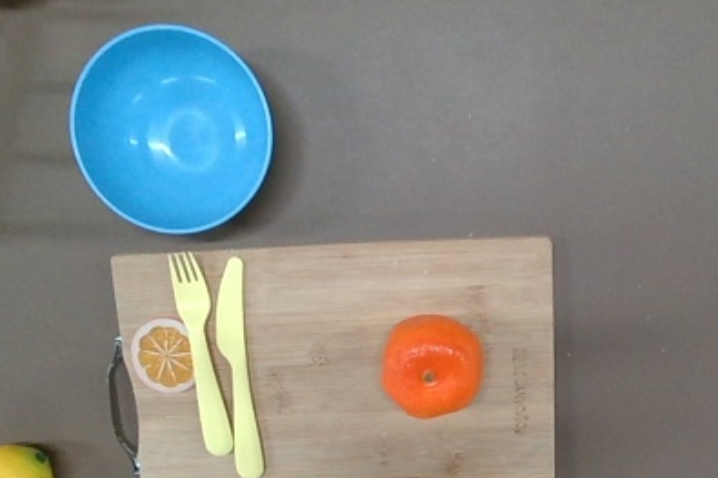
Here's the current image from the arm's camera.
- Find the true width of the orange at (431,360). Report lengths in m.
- Roughly 0.070 m.
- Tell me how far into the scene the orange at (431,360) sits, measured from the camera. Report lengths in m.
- 0.481 m from the camera.
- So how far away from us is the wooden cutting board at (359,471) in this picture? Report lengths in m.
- 0.558 m or so.
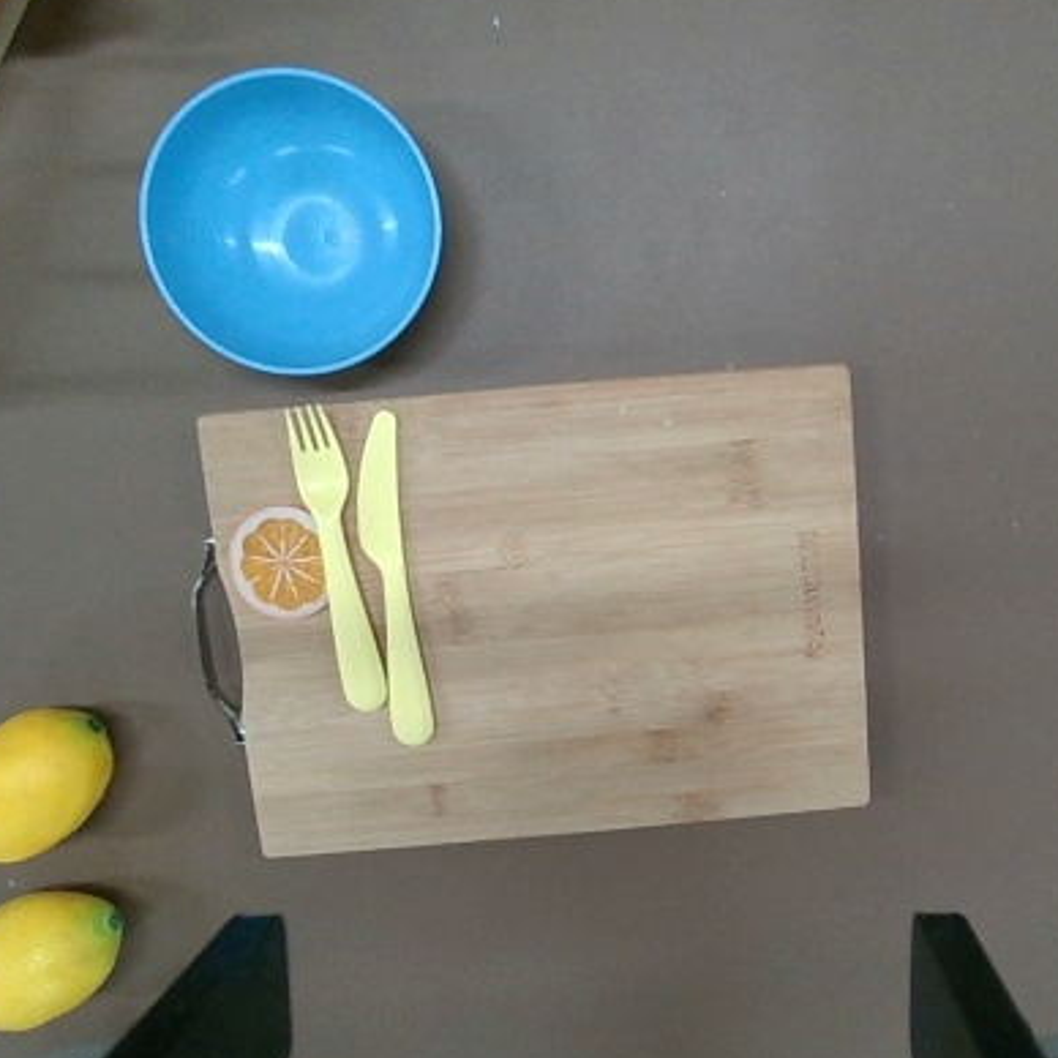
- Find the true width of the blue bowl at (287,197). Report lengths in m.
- Roughly 0.133 m.
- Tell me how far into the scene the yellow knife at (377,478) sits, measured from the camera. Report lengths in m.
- 0.530 m from the camera.
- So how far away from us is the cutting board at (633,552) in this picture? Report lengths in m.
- 0.545 m or so.
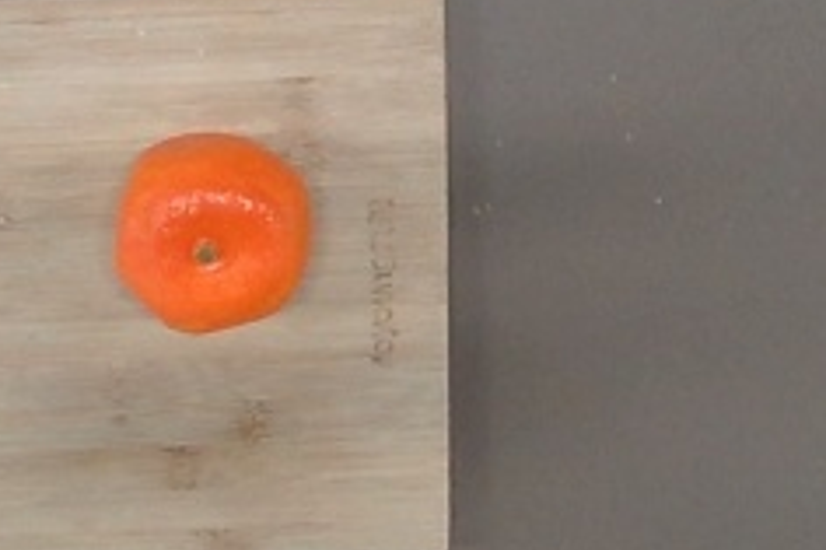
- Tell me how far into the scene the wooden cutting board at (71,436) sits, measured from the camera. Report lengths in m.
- 0.557 m from the camera.
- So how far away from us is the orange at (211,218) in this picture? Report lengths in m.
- 0.479 m or so.
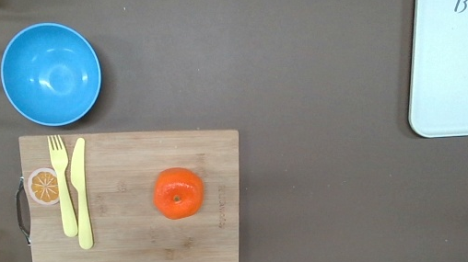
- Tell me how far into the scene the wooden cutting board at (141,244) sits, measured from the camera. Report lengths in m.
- 0.563 m from the camera.
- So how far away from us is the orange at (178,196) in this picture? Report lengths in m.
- 0.490 m or so.
